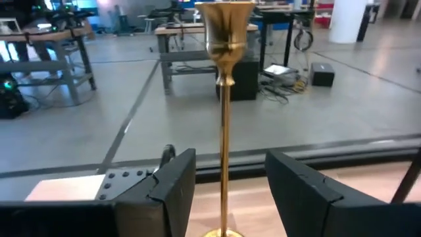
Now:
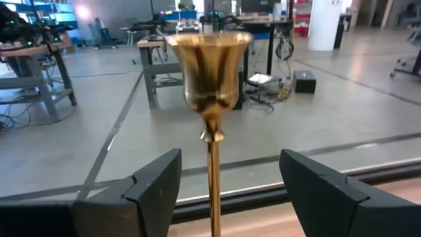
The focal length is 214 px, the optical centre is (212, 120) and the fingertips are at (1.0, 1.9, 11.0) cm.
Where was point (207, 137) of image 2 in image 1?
[221, 81]
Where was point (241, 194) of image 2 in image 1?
[252, 163]
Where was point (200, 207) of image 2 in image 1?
[212, 171]
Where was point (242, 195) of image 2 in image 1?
[253, 164]
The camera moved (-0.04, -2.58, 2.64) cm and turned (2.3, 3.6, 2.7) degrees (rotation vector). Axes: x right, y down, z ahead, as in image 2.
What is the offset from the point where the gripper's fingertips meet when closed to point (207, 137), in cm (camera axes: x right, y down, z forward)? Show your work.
Match in image 1: (221, 81)
Lens distortion: small
Without the rotation = (221, 81) rotated by (-2.3, -3.6, -2.7) degrees = (206, 90)
Shift in y = 90 - 137 = -47 px
Pixels from centre = 90 - 120 = -30 px
Depth = (focal length * move down - pixels from centre * move ahead) / shift = (214 * (-2.58) - (-30) * 2.64) / (-47) = (-552.12 - (-79.2)) / (-47) = -472.92 / (-47) = 10.1 cm
Right of the camera = (x - centre x) * depth / focal length = (207 - 212) * 10.1 / 214 = -0.2 cm
Down from the camera = (y - centre y) * depth / focal length = (137 - 120) * 10.1 / 214 = 0.8 cm
Offset = (right, down, depth) - fingertips = (-0.2, 0.8, 10.1) - (1.0, 1.9, 11.0) = (-1.2, -1.1, -0.9) cm
Between the fingers? maybe
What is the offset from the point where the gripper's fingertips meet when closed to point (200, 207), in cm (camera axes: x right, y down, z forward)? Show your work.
Match in image 1: (212, 171)
Lens distortion: small
Without the rotation = (212, 171) rotated by (-2.3, -3.6, -2.7) degrees = (201, 181)
Shift in y = 181 - 207 = -26 px
Pixels from centre = 181 - 120 = 61 px
Depth = (focal length * move down - pixels from centre * move ahead) / shift = (214 * (-2.58) - 61 * 2.64) / (-26) = (-552.12 - 161.04) / (-26) = -713.16 / (-26) = 27.4 cm
Right of the camera = (x - centre x) * depth / focal length = (200 - 212) * 27.4 / 214 = -1.5 cm
Down from the camera = (y - centre y) * depth / focal length = (207 - 120) * 27.4 / 214 = 11.1 cm
Offset = (right, down, depth) - fingertips = (-1.5, 11.1, 27.4) - (1.0, 1.9, 11.0) = (-2.5, 9.2, 16.4) cm
Between the fingers? no
